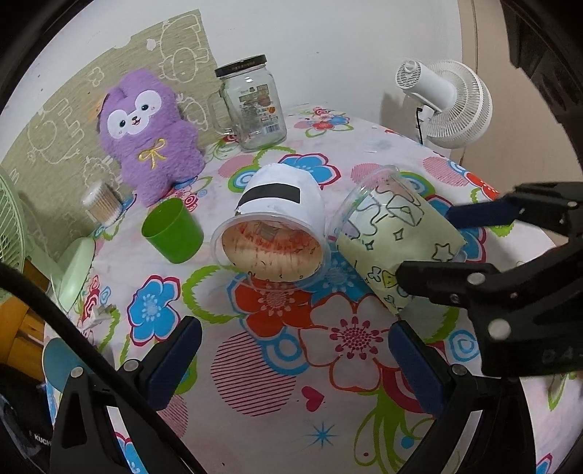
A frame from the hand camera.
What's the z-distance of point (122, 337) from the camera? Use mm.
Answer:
Somewhere near 168 mm.
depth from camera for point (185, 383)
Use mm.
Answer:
About 136 mm.
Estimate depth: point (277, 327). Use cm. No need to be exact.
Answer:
15 cm from the camera.
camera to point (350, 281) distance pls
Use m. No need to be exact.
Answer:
Roughly 0.16 m from the viewpoint.
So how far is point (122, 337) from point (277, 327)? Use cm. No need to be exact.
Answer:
Close to 17 cm.
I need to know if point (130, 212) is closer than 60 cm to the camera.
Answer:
Yes
